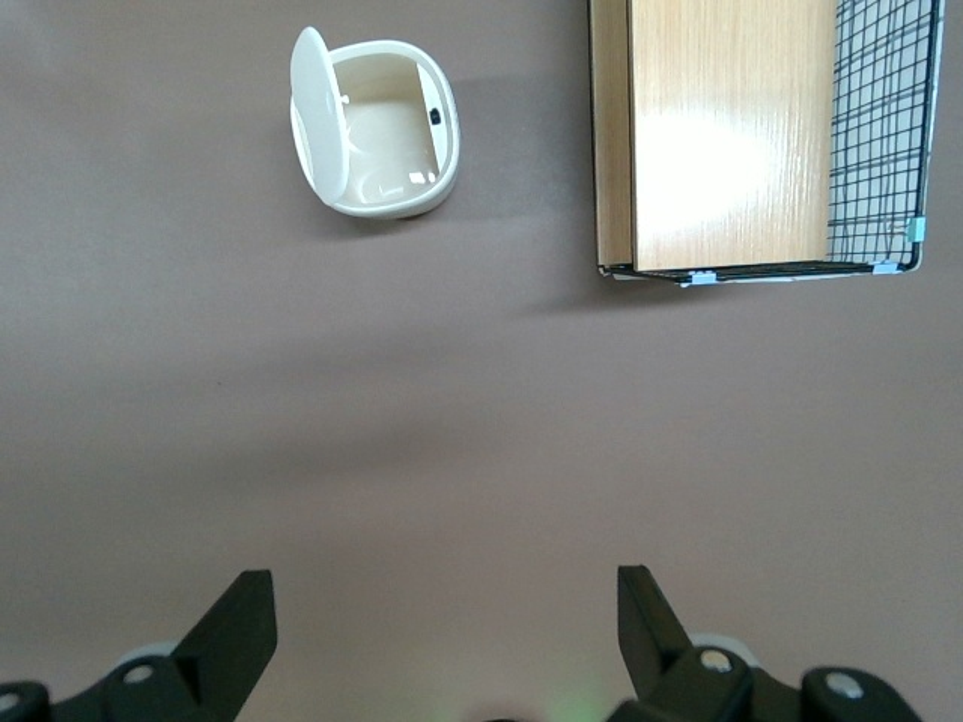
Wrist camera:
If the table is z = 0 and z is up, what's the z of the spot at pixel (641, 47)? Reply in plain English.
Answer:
The spot at pixel (641, 47) is 16.4 cm above the table.
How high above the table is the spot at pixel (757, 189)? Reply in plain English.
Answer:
Relative to the table, the height of the spot at pixel (757, 189) is 16.2 cm.
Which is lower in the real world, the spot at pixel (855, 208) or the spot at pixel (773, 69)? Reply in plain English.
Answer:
The one that's lower is the spot at pixel (773, 69).
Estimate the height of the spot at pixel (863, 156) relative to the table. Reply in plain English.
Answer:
Measured up from the table, the spot at pixel (863, 156) is at 19.4 cm.
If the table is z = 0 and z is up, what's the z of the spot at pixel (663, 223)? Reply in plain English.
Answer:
The spot at pixel (663, 223) is 16.3 cm above the table.
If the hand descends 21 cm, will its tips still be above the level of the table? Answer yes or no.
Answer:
Yes
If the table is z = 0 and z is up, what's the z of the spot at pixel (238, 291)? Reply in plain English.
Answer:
The spot at pixel (238, 291) is 0.0 cm above the table.
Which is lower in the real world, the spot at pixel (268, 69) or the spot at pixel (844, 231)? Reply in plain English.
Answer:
Of the spot at pixel (268, 69) and the spot at pixel (844, 231), the spot at pixel (268, 69) is lower.
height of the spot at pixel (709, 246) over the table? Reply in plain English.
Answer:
The spot at pixel (709, 246) is 16.3 cm above the table.
